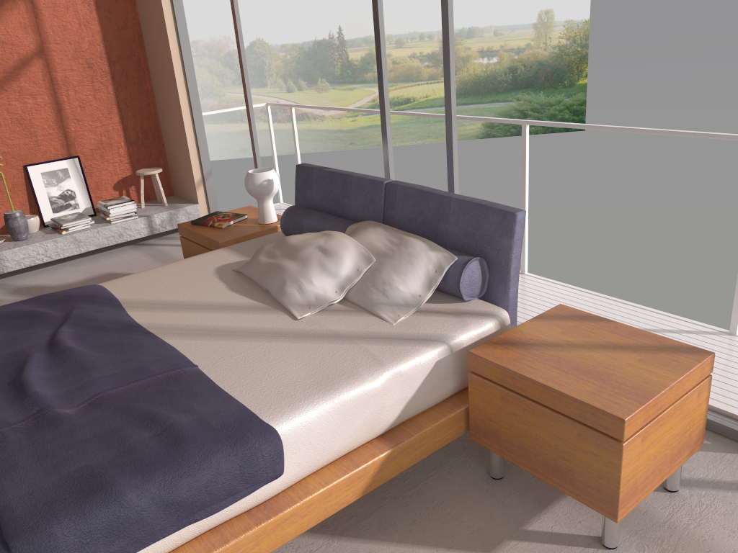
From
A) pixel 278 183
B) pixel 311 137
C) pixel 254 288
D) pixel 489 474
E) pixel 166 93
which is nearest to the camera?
pixel 489 474

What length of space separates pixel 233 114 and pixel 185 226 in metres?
19.2

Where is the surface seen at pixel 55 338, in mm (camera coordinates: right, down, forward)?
(-1269, 250, 2590)

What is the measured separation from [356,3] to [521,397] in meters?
21.0

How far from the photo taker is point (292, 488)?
2.10 meters

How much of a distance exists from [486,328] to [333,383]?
27.5 inches

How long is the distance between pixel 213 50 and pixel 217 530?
21842 millimetres

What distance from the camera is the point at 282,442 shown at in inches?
77.9

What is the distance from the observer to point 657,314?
356 cm

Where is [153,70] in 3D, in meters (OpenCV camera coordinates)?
(-1.99, -1.91, 5.93)

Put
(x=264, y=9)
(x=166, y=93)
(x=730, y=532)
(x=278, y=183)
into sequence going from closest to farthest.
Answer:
(x=730, y=532) → (x=278, y=183) → (x=166, y=93) → (x=264, y=9)

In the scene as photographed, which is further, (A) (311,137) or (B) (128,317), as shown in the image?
(A) (311,137)

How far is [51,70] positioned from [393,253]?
423 cm

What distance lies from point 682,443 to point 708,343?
4.05 feet

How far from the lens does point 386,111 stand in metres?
3.71

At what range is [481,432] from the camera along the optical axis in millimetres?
2411

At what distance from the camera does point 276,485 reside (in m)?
2.03

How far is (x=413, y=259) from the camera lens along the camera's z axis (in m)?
2.77

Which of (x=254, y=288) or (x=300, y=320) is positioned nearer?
(x=300, y=320)

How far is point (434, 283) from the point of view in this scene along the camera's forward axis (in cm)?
270

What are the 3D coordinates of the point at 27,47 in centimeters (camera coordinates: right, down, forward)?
(-286, -191, 534)

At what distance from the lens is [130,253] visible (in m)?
5.66
